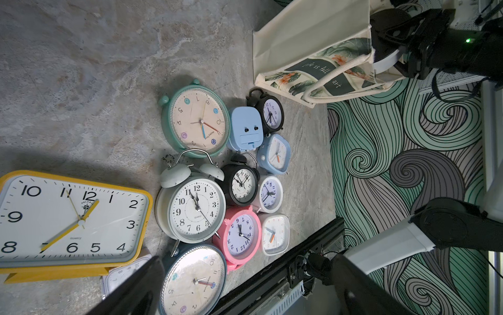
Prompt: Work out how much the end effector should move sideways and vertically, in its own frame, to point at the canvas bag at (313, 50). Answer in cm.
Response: Right by 13 cm and up by 11 cm.

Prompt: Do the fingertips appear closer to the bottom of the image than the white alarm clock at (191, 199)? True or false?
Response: True.

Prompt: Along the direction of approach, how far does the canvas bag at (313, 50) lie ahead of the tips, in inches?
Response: ~13 in.

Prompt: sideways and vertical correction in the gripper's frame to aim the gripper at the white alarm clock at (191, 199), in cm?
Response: Left by 10 cm and down by 10 cm.

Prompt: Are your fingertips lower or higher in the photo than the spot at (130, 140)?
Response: Lower.

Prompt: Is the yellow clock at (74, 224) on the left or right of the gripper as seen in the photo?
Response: Left.

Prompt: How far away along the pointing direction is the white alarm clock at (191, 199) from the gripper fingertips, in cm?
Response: ~18 cm.

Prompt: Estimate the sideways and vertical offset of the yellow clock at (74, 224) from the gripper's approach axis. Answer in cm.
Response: Left by 21 cm and down by 7 cm.

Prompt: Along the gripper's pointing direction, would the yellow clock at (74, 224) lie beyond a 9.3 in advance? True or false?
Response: False.

